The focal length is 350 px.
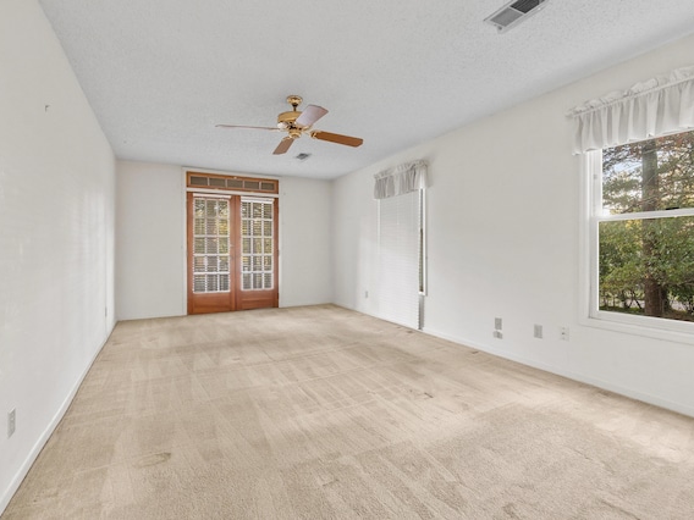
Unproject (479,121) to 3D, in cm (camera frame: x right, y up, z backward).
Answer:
(151, 159, -401)

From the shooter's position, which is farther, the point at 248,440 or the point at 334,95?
the point at 334,95

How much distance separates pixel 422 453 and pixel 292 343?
100 inches

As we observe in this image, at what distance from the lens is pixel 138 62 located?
264cm

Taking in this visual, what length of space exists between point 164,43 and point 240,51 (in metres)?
0.52

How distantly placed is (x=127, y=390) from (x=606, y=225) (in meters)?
4.25

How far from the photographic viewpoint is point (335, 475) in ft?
5.88

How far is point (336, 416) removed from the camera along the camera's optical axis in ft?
7.95

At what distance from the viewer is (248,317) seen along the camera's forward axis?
5870mm

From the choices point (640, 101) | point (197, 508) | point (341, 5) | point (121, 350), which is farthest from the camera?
point (121, 350)

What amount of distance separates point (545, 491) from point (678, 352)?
1.71m

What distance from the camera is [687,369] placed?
2.50 m

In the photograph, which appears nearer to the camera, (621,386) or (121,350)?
(621,386)

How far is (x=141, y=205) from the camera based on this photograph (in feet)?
18.6

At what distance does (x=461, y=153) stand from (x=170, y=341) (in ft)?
14.2

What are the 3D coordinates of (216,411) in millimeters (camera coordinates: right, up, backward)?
(-939, -1095, -2463)

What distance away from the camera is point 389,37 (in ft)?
7.86

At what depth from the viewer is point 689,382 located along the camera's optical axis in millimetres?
2478

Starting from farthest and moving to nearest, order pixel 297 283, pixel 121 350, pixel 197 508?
pixel 297 283, pixel 121 350, pixel 197 508

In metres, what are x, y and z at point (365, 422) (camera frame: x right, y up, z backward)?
(0.12, -1.10, -2.34)

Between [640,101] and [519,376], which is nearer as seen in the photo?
[640,101]

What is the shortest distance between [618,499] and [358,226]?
5167 millimetres

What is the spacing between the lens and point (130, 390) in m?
2.81
